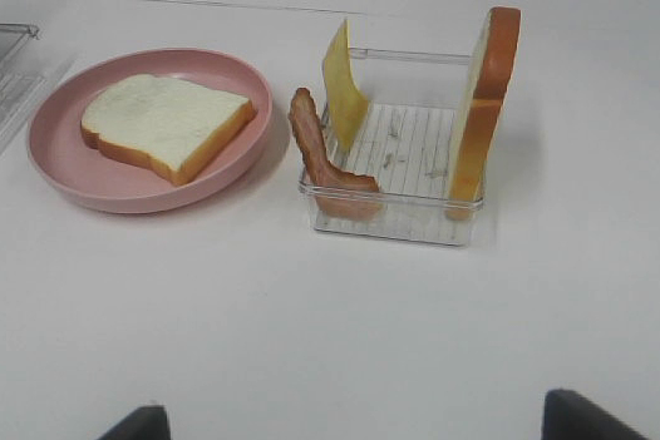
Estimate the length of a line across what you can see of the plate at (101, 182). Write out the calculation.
True span ≈ 20.0 cm
Edges: (29, 130), (269, 130)
Apparent span = 269 - 29 = 240 px
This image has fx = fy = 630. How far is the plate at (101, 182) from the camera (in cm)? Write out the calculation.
Depth = focal length × true span / apparent span = 630 × 20.0 / 240 = 52.5 cm
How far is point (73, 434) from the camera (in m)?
0.381
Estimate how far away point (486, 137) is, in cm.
42.1
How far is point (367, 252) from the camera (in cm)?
46.8
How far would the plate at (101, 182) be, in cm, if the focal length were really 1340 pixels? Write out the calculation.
Depth = focal length × true span / apparent span = 1340 × 20.0 / 240 = 111.7 cm
